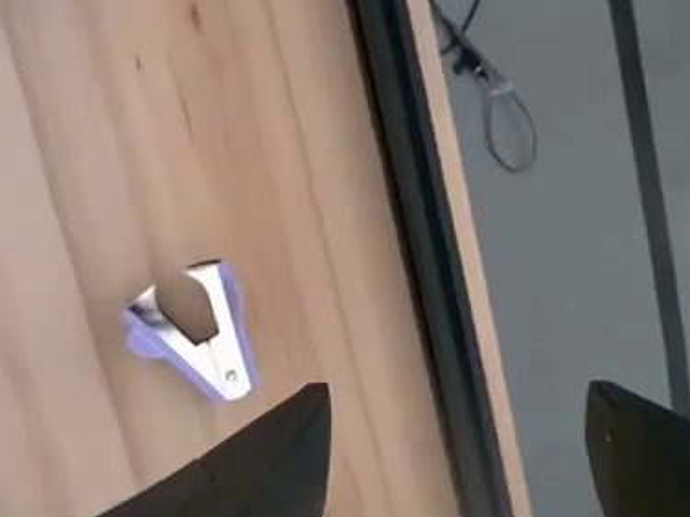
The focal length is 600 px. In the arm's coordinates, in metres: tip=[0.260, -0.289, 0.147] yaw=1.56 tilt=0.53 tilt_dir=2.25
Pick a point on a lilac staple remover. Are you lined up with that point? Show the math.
Lilac staple remover: at (223, 354)
Spot straight below the gripper: (270, 335)
Error right in the image ~ -0.024 m
Error up in the image ~ -0.004 m
Image right, in the arm's axes = (cos(yaw), sin(yaw)) = (cos(1.56), sin(1.56)) = (0.011, 1.000)
Image up, in the arm's axes = (-sin(yaw), cos(yaw)) = (-1.000, 0.011)
Move = error right * image right + error up * image up = -0.024 * (0.011, 1.000) + (-0.004) * (-1.000, 0.011) = (0.004, -0.024) m
Goal = tip + move = (0.260, -0.289) + (0.004, -0.024) = (0.264, -0.313) m
Distance to move = sqrt(0.004**2 + (-0.024)**2) = 0.024 m
Lined up (within 0.02 m)? 0.024 >= 0.02, so no
